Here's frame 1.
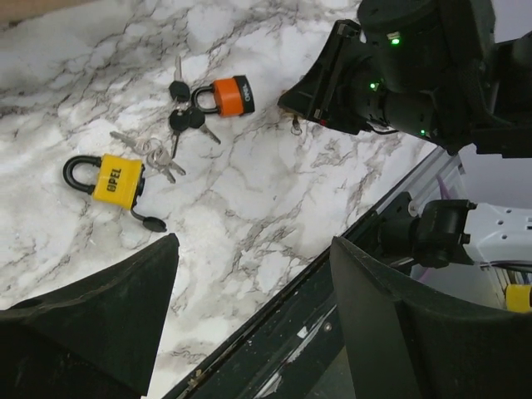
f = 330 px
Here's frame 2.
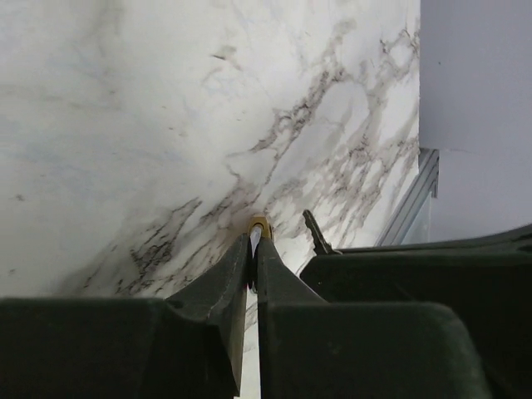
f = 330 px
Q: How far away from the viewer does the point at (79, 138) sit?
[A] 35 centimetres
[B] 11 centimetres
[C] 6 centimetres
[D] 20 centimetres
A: B
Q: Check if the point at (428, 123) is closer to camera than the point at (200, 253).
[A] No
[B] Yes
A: A
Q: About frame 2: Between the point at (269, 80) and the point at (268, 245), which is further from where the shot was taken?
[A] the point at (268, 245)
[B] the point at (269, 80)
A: B
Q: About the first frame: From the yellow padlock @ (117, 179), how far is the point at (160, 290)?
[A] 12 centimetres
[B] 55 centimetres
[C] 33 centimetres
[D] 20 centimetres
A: D
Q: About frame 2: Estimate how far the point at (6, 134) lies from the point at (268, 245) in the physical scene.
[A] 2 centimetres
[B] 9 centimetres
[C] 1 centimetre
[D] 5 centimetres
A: B
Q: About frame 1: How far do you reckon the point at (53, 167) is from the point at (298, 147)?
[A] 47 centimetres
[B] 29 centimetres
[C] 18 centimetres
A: B
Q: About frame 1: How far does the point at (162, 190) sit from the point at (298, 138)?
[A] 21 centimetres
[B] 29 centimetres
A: A
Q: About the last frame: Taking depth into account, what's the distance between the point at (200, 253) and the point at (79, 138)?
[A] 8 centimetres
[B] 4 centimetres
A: A
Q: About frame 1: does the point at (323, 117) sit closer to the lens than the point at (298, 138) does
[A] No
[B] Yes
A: B
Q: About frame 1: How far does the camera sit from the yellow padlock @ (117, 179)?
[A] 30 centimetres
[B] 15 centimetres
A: A
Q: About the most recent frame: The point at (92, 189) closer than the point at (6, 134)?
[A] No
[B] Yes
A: A
